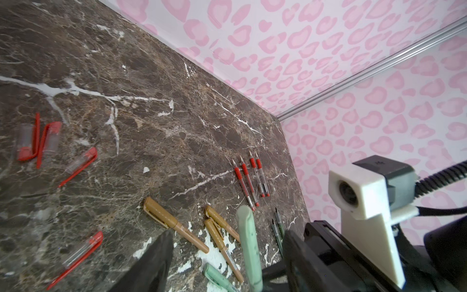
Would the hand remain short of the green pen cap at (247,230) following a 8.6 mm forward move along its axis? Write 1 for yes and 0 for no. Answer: 1
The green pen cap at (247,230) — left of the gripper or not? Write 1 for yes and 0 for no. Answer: 0
